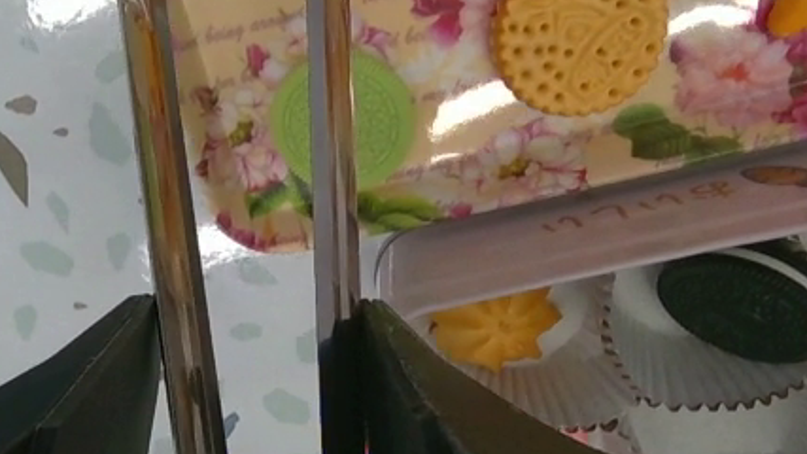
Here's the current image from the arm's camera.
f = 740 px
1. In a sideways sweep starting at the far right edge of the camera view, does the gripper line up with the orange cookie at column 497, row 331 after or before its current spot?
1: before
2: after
1
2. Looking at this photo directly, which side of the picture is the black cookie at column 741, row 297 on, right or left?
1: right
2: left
1
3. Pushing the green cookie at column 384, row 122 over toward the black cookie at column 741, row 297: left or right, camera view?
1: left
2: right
2
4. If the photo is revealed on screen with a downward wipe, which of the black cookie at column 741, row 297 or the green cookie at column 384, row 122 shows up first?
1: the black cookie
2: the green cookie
2
